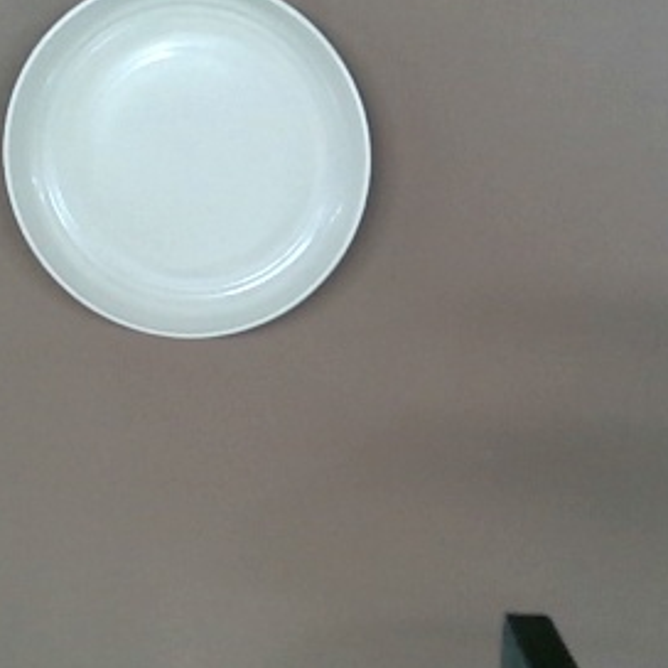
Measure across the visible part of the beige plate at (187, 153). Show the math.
Actual size ≈ 20.1 cm
Edges: (3, 157), (372, 157)
Size in pixels = 372 − 3 = 369 px
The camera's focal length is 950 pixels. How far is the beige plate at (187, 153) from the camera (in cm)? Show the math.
Distance = focal length × actual size / size in pixels = 950 × 20.1 / 369 = 51.7 cm
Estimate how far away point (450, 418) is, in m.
0.574
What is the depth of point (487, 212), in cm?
54.6
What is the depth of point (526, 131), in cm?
53.5
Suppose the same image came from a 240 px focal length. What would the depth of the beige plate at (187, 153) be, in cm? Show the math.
Distance = focal length × actual size / size in pixels = 240 × 20.1 / 369 = 13.1 cm
